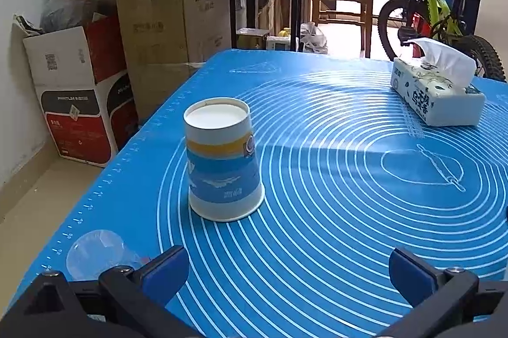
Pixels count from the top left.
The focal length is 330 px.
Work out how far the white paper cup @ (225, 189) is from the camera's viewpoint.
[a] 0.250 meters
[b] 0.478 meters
[a] 0.250 meters
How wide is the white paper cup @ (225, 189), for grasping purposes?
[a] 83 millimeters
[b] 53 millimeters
[b] 53 millimeters
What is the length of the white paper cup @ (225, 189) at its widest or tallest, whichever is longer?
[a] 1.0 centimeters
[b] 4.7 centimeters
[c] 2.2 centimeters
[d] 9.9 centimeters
[d] 9.9 centimeters
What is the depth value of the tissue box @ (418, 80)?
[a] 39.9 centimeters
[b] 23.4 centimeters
[a] 39.9 centimeters
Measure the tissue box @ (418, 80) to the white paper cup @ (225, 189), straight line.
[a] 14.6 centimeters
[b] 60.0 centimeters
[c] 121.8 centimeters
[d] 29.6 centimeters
[d] 29.6 centimeters
